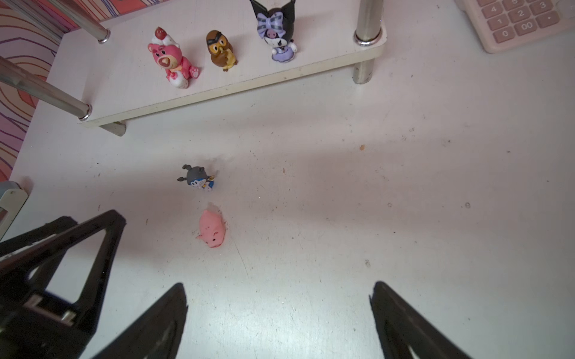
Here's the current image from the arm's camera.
estimated depth of the brown figurine at pixel (220, 48) (cm)	25.7
direct distance the brown figurine at pixel (220, 48)–the pink pig at pixel (212, 228) (cm)	22.2
required jaw opening for the brown figurine at pixel (220, 48) (cm)	3.0
